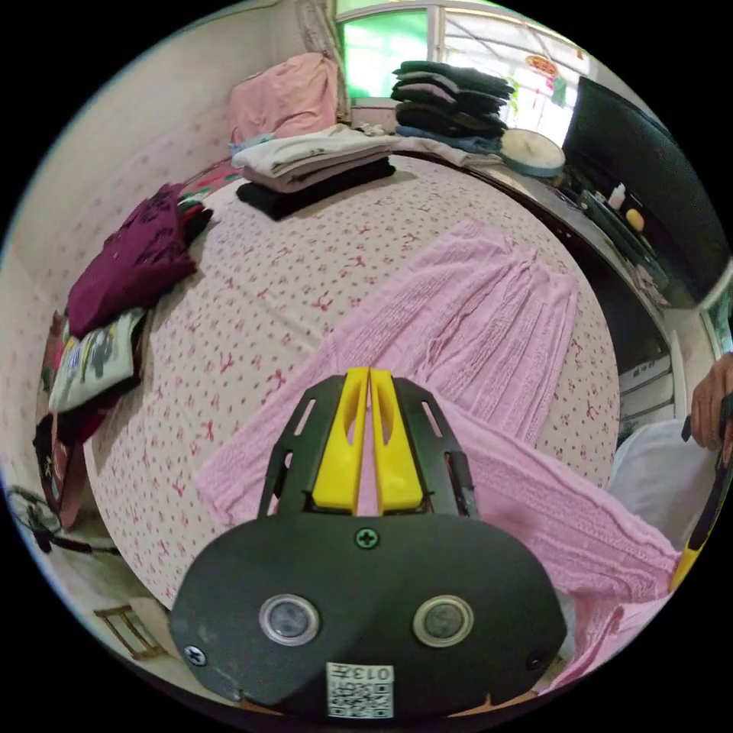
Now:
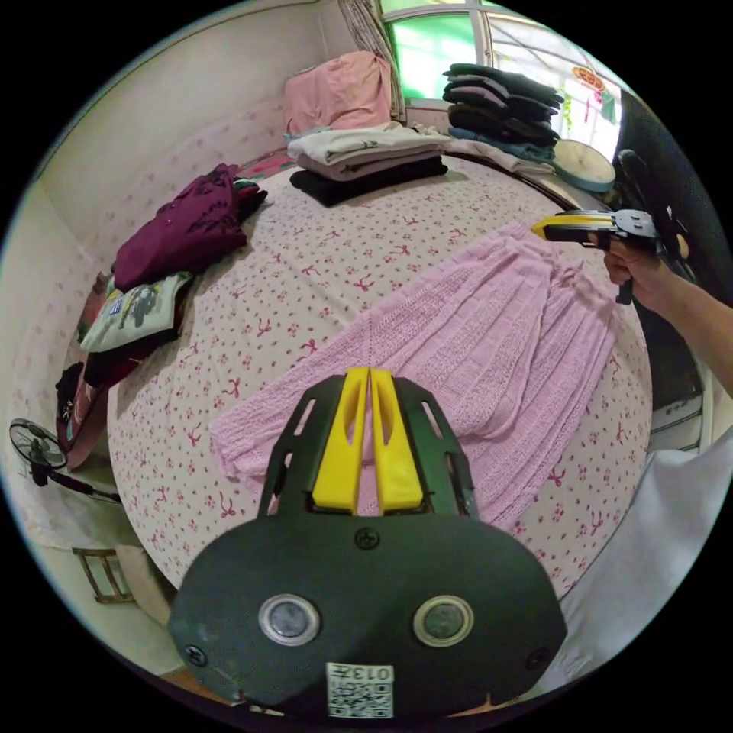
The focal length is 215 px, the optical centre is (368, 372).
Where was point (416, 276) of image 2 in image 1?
[374, 289]
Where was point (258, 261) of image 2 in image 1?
[210, 288]
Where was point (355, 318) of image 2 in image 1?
[319, 343]
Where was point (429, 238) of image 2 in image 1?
[383, 246]
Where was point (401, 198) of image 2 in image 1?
[350, 204]
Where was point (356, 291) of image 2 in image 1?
[316, 312]
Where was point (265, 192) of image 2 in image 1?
[211, 210]
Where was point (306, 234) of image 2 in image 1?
[256, 252]
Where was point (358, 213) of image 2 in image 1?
[308, 225]
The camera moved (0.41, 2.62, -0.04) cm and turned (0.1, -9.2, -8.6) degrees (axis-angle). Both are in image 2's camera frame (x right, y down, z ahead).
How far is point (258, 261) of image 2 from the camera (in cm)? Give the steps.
Same point in image 1: (210, 288)
Lens distortion: too large to triangulate
Estimated depth ≈ 37.0 cm
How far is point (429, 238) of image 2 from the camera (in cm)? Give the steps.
Same point in image 1: (383, 246)
Lens distortion: too large to triangulate
Estimated depth ≈ 33.0 cm
